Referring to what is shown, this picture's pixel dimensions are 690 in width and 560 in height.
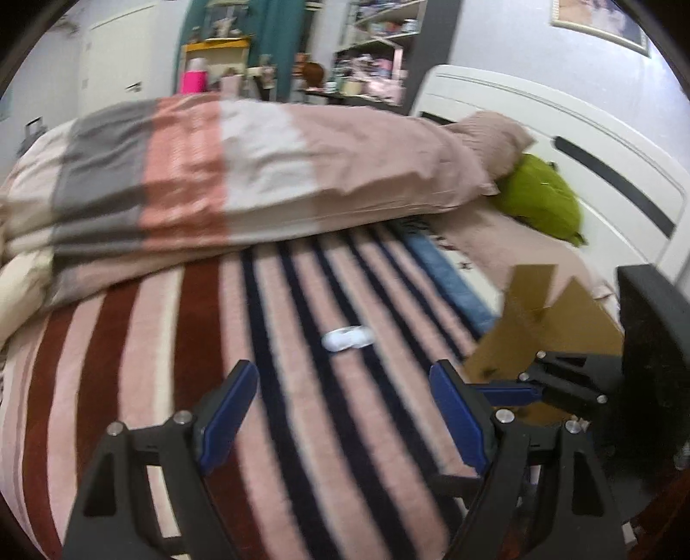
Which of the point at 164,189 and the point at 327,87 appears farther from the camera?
the point at 327,87

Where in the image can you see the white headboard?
(582, 142)

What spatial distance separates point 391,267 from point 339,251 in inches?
4.25

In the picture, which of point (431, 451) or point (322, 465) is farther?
point (431, 451)

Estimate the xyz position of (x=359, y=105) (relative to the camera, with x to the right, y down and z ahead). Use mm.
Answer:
(82, -1026, 1202)

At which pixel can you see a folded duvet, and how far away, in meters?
(241, 176), 0.417 meters

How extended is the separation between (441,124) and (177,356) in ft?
4.604

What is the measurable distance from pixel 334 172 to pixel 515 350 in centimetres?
42.5

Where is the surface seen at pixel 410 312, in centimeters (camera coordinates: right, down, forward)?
(11.0, 3.4, 42.9)

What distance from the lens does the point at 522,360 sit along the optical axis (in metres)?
0.239

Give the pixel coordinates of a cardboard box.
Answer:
[552,331]

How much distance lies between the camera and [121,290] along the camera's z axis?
33.0cm

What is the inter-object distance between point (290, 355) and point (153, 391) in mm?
186

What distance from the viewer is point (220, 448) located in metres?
0.069

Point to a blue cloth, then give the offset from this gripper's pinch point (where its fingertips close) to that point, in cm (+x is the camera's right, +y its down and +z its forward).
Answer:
(448, 275), offset (22.0, -6.7, 39.8)

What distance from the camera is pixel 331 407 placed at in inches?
11.25

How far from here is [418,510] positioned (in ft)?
0.656

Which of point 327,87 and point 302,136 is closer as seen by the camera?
point 302,136

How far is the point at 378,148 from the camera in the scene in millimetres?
506

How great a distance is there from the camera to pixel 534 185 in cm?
56.8

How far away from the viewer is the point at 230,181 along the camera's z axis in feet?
1.354

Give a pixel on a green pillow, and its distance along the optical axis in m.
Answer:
(543, 200), 0.554 m
